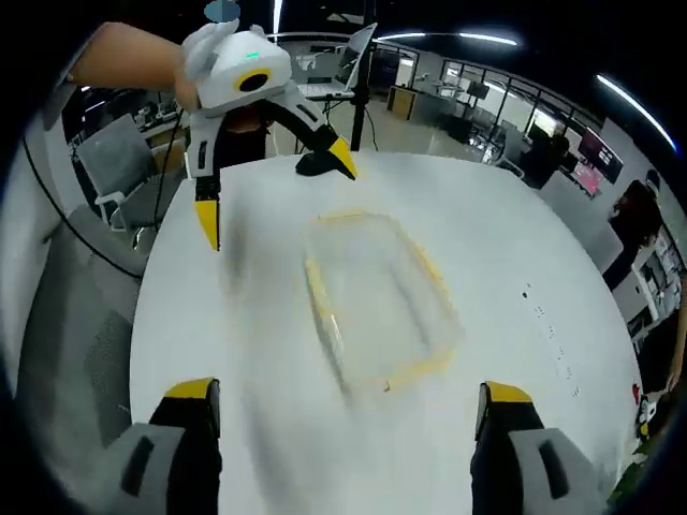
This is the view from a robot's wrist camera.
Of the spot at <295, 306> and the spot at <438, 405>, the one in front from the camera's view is the spot at <438, 405>.
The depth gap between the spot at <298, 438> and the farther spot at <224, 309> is 7.3 centimeters.
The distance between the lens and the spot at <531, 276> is 32.7 centimeters.
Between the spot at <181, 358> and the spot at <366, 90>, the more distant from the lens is the spot at <366, 90>.
